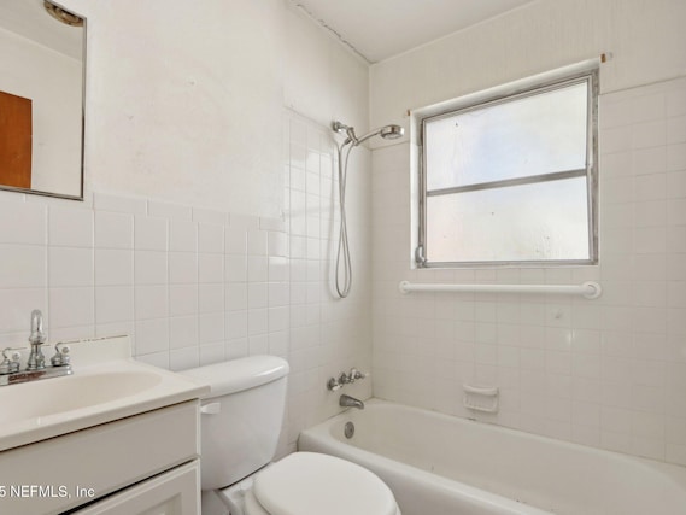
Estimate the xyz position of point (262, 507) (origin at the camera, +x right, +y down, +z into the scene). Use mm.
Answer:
(-232, 719, 1097)

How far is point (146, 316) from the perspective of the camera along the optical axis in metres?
1.22

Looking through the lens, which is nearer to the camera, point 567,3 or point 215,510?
point 215,510

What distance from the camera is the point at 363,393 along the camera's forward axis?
2212 mm

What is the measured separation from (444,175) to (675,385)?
1392 mm

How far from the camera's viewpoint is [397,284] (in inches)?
86.5

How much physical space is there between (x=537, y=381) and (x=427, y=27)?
1843 mm

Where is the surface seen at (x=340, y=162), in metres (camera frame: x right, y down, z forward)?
(-0.01, -0.51, 2.05)

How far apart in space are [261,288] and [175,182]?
0.52 m

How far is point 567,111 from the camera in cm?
179

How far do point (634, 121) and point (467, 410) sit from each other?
4.94ft

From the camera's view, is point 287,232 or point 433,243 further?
point 433,243

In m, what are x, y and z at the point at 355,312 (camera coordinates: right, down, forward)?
(0.07, 0.32, 2.16)

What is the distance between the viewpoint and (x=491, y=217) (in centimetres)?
200

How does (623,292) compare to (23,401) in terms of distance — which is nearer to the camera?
(23,401)

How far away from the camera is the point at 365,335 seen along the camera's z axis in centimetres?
225

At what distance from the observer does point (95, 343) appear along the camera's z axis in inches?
42.8

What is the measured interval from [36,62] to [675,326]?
90.3 inches

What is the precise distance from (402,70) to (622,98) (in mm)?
1119

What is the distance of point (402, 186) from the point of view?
2195 mm

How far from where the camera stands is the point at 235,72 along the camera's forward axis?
1.51 meters

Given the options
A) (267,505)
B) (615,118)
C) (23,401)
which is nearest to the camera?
(23,401)

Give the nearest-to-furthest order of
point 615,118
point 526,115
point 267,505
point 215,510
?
point 267,505
point 215,510
point 615,118
point 526,115
